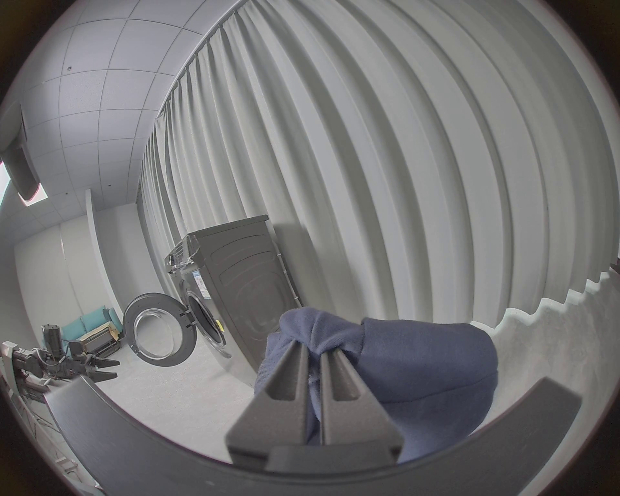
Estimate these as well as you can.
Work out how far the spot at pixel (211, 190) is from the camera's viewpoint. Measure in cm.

119.0 cm

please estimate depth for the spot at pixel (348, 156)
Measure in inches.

26.8 in

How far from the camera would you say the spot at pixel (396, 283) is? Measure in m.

0.746 m

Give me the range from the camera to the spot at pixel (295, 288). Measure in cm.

95.7 cm

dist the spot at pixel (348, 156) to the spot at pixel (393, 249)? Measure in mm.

461 mm

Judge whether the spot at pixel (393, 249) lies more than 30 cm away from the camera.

yes

